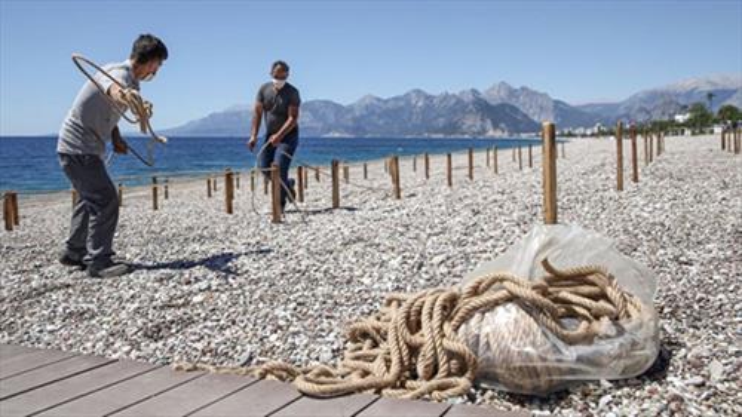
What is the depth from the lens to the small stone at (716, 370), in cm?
298.9
